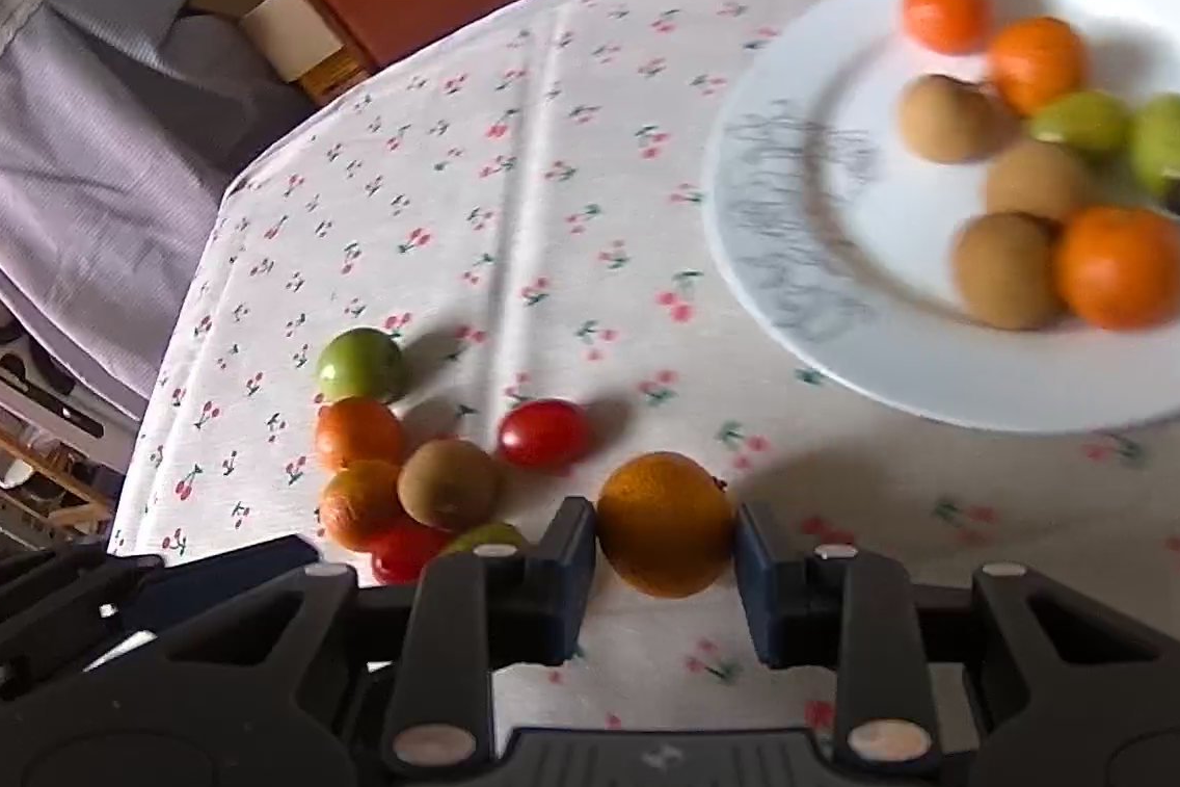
In a list sorted by increasing x-coordinate, would an object exactly at the image centre come after or before the orange at (1124, 267)?
=> Before.
To back away from the orange at (1124, 267), should the gripper move toward the left or right side of the image?
=> Left.
